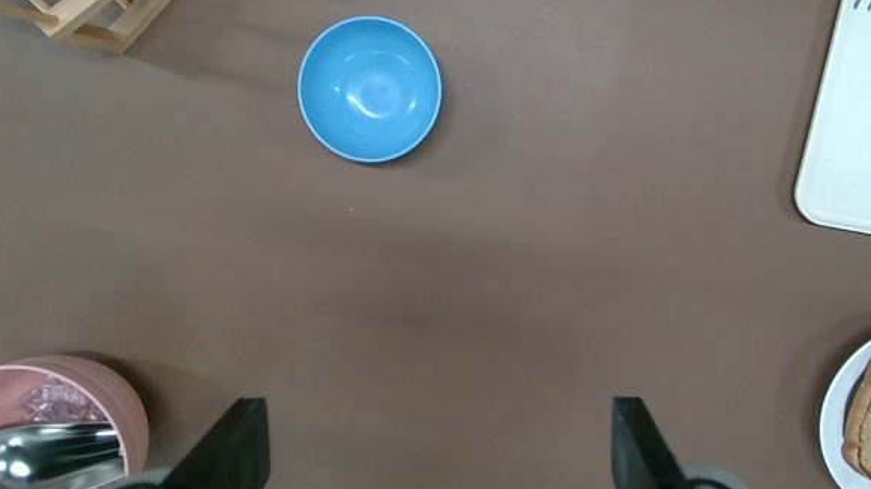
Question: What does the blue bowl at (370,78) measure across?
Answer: Something like 5.3 inches.

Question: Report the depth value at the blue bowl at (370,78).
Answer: I'd say 22.6 inches.

